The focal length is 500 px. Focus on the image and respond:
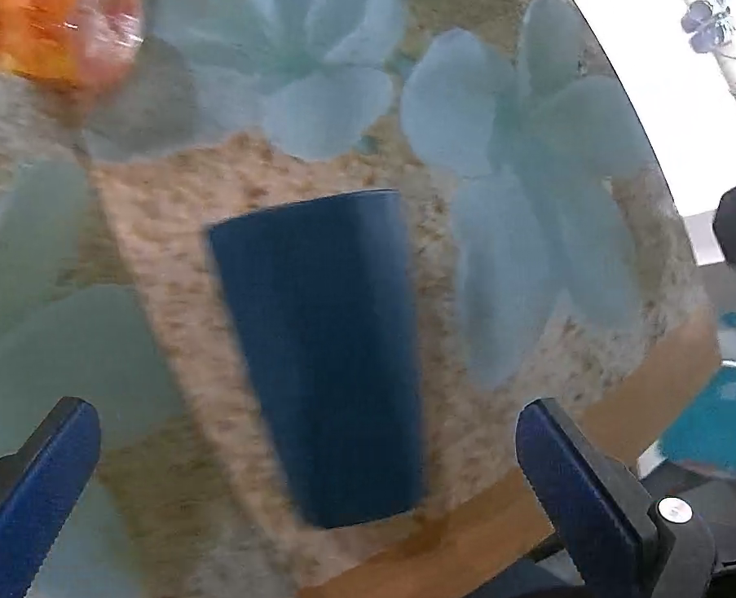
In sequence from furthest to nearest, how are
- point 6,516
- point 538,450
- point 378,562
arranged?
point 378,562, point 538,450, point 6,516

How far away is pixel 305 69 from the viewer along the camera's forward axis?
0.227m

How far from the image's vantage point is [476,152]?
25.2cm

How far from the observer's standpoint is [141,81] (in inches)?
7.98

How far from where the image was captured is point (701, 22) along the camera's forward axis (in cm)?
138.8

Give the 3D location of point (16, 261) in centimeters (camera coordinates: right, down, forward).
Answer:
(-15.6, -1.4, 18.3)

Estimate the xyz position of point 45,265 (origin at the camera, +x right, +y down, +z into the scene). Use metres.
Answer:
(-0.142, -0.013, 0.187)

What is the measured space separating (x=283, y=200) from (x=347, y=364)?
0.091 m

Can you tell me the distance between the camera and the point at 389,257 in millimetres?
165

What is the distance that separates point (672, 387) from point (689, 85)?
173.8cm

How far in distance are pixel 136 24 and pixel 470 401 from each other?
0.795ft

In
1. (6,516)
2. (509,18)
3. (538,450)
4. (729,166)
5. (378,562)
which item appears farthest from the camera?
(729,166)

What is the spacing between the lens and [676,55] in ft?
4.720

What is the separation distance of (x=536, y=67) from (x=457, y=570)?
292 mm

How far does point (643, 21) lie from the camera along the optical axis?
4.602 ft

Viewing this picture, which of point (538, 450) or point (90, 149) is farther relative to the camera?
point (90, 149)

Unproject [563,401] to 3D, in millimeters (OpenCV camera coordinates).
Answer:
(110, 58, 261)

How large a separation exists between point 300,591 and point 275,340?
139mm

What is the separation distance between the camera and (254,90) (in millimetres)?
219

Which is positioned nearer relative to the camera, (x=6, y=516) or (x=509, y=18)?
(x=6, y=516)

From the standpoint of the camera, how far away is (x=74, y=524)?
0.607 feet

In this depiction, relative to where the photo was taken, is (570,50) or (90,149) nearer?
(90,149)

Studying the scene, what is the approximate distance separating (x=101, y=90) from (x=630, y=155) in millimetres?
315
